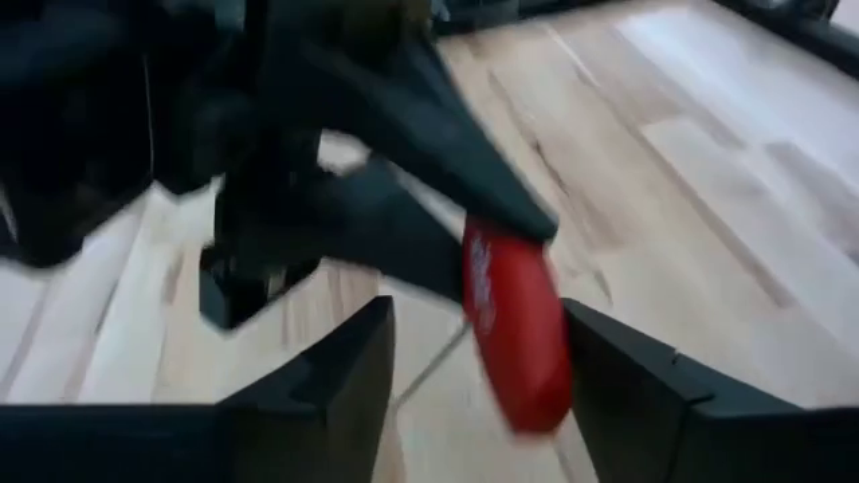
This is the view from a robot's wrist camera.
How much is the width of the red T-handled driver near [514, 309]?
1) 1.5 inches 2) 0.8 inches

2

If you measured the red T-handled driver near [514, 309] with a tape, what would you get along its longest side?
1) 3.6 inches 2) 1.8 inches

2

